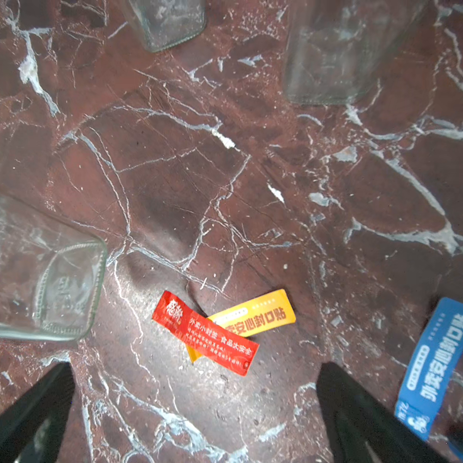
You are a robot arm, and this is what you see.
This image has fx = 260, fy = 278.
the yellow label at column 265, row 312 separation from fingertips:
97 millimeters
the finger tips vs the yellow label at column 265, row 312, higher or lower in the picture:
lower
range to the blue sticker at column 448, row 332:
152 millimeters
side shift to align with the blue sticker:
148 millimeters right
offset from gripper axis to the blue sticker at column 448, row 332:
148 millimeters right; 30 millimeters down
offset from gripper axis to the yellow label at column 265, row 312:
49 millimeters right; 40 millimeters down
